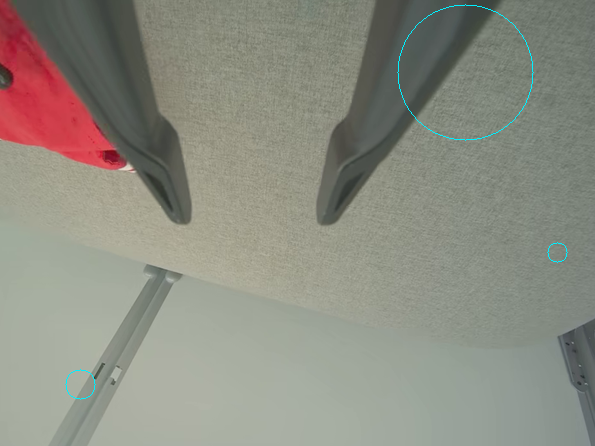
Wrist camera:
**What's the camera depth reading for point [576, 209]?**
9.4 inches

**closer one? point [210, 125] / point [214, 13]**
Point [214, 13]

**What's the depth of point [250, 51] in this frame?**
8.0 inches

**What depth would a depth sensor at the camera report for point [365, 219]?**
11.1 inches

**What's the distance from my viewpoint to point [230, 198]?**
11.7 inches

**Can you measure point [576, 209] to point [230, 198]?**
10.7 inches

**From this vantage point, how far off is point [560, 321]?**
13.4 inches

